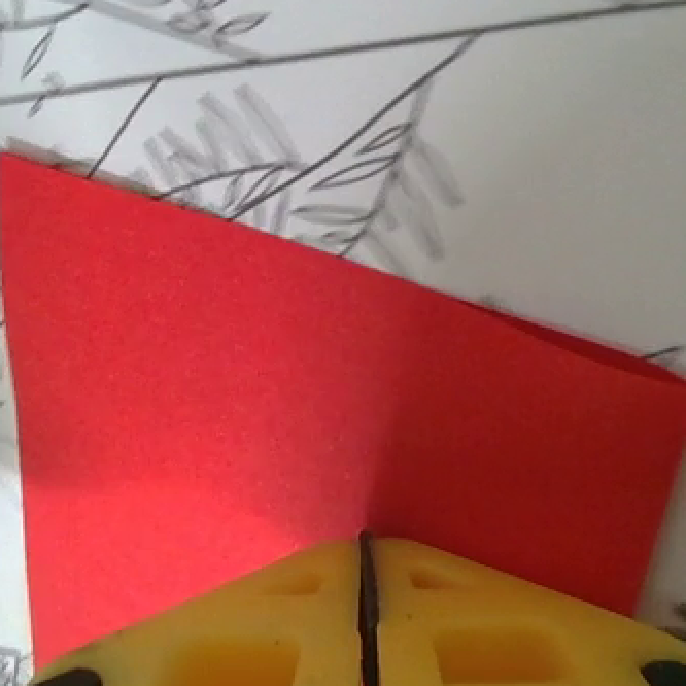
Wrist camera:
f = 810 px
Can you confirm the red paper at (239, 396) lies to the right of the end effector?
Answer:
nope
